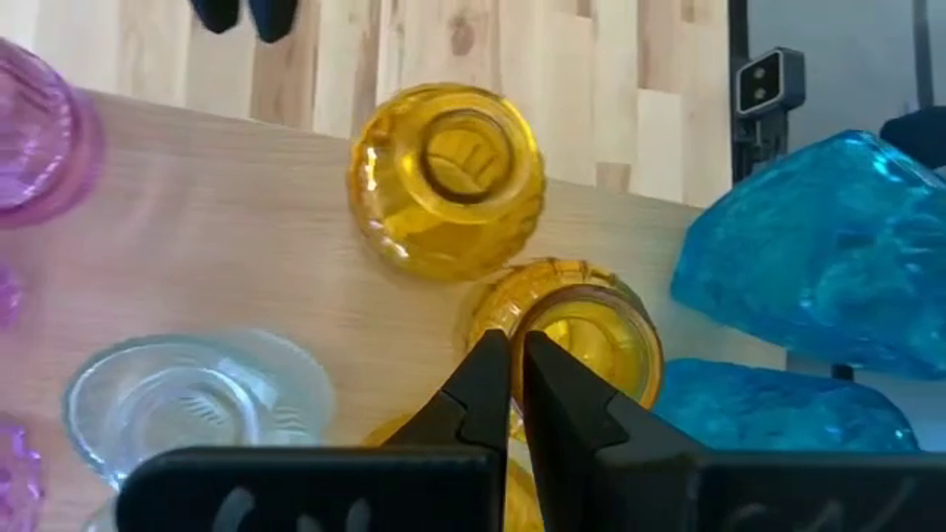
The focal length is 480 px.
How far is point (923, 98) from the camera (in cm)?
155.2
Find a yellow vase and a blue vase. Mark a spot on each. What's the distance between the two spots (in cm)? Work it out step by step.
Yellow vase: pixel (445, 172), depth ≈ 12.2 cm
Blue vase: pixel (747, 408), depth ≈ 17.0 cm
Difference in the image plane ≈ 12.9 cm
Depth difference = 17.0 − 12.2 = 4.8 cm
Straight-line distance = √(difference in the image plane² + depth difference²) = √(12.9² + 4.8²) = 13.8 cm
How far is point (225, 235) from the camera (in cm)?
19.5
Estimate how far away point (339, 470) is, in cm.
3.5
